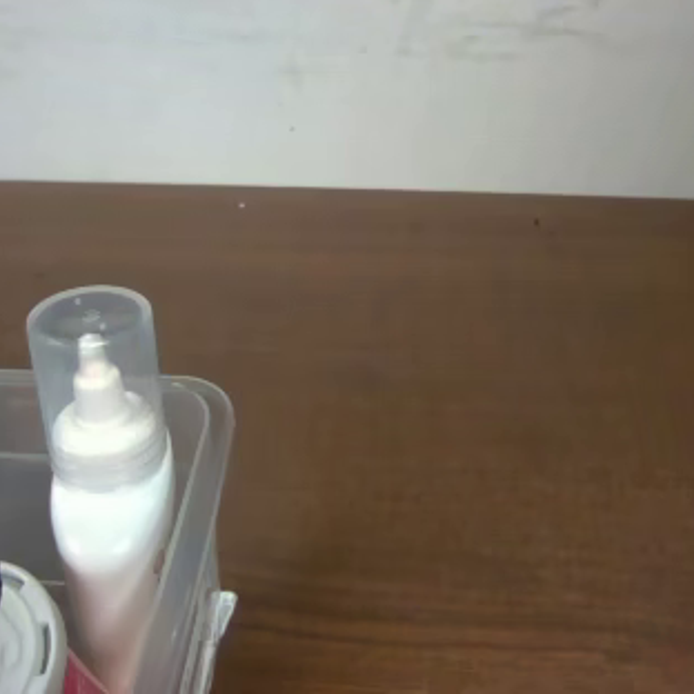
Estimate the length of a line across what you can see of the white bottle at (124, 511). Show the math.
True size: about 3.0 cm
Edge pixels: (51, 514), (172, 510)
Size in the image = sqrt((172 - 51)^2 + (514 - 510)^2) = 121 px
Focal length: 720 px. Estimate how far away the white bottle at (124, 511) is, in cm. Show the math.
Distance from the camera = focal length * true size / size in the image = 720 * 3.0 / 121 = 17.9 cm
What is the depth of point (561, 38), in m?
0.559
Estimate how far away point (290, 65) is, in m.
0.581
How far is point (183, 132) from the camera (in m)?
0.613
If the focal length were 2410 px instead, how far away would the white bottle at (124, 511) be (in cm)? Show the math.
Distance from the camera = focal length * true size / size in the image = 2410 * 3.0 / 121 = 59.8 cm
